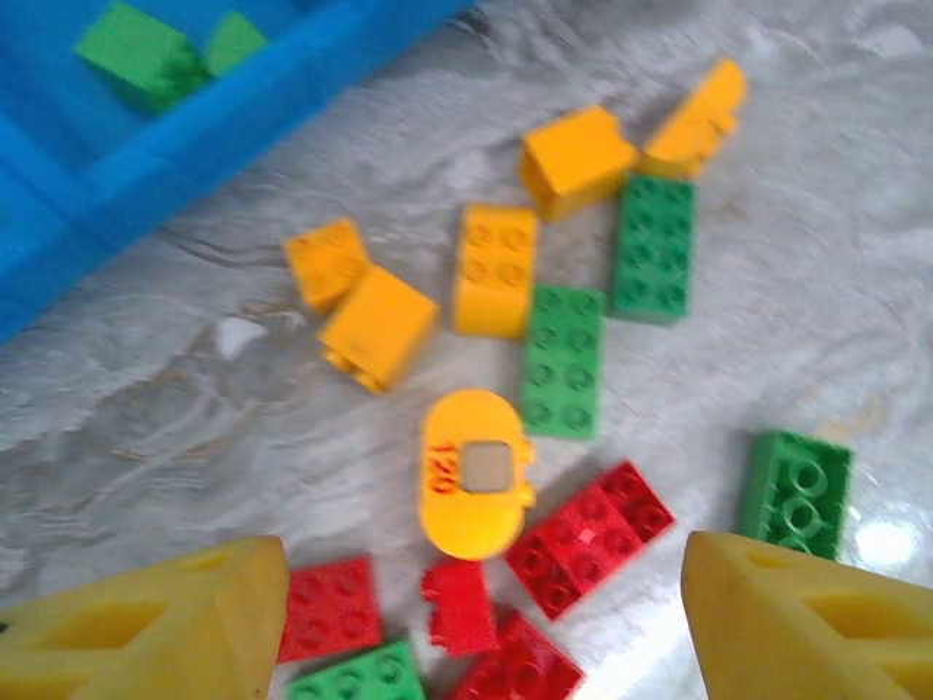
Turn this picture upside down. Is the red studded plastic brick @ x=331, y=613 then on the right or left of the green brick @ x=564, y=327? Right.
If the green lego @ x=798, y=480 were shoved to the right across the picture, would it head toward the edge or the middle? The edge.
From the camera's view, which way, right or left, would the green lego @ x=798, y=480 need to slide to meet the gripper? Left.
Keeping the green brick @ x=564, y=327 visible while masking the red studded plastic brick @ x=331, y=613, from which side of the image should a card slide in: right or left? Left.
